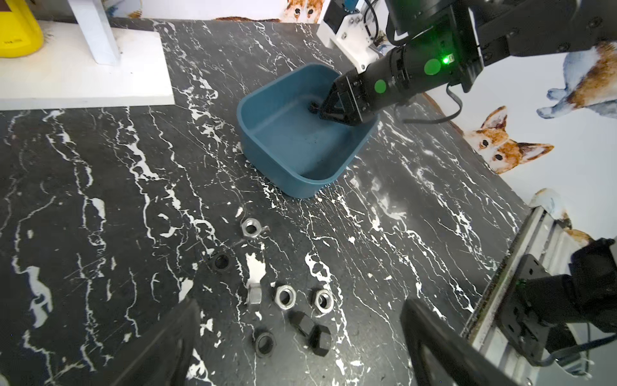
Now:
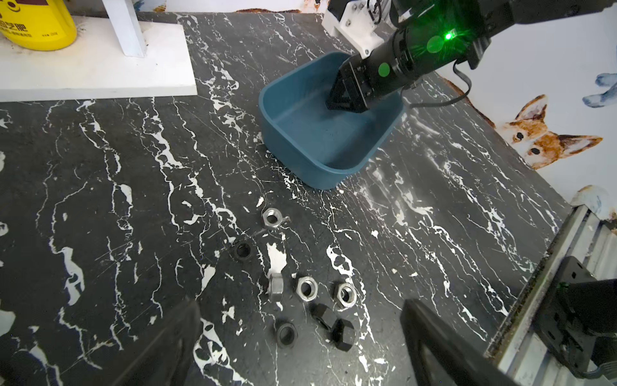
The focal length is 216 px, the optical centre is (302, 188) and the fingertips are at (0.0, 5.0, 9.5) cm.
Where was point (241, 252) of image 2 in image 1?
[220, 263]
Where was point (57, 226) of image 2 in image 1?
[21, 244]
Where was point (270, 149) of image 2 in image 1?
[249, 159]
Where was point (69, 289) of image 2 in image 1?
[35, 311]
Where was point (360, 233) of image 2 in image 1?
[337, 240]
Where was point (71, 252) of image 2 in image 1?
[38, 271]
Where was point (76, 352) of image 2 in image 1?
[42, 376]
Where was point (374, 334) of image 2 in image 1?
[350, 337]
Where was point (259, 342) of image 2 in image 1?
[238, 353]
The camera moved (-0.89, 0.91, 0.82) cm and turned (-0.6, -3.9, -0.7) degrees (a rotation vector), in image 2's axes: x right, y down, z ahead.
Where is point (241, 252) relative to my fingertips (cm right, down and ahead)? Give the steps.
Same point in image 1: (220, 263)
Lens distortion: small
Corrected for the turn = (220, 263) rotated by (0.6, 3.9, 0.7) degrees = (236, 258)
Disparity in y = 258 - 252 = 6 px, too small to triangulate
Depth by eye ~ 24.5 cm
Right of the camera ~ -6.8 cm
Down from the camera ~ 6.8 cm
From the fingertips = (right, down, depth) - fingertips = (-6.8, 6.8, 24.5) - (0.0, 5.0, 9.5) = (-6.8, 1.8, 15.0) cm
Between the fingers? no
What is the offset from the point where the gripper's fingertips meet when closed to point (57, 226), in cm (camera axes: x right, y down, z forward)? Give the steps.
Same point in image 1: (21, 244)
Lens distortion: small
Corrected for the turn = (21, 244) rotated by (0.6, 3.9, 0.7) degrees = (57, 234)
Disparity in y = 234 - 226 = 8 px, too small to triangulate
Depth by eye ~ 21.1 cm
Right of the camera ~ -24.0 cm
Down from the camera ~ 3.5 cm
From the fingertips = (right, down, depth) - fingertips = (-24.0, 3.5, 21.1) - (0.0, 5.0, 9.5) = (-24.0, -1.5, 11.6) cm
Between the fingers? no
